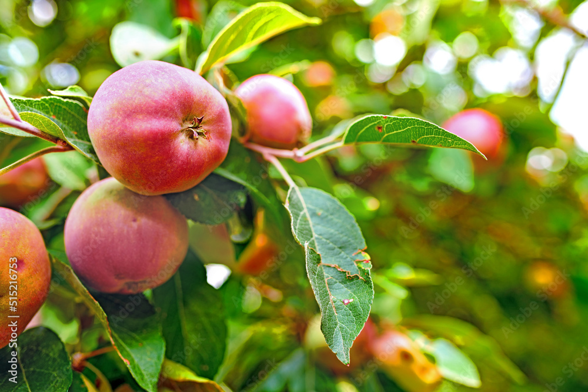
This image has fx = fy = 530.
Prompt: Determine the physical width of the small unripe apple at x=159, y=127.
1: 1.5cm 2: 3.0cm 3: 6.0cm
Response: 3

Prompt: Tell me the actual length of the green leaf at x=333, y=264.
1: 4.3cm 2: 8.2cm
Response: 2

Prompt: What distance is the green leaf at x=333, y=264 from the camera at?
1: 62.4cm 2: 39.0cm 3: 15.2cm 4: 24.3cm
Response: 4

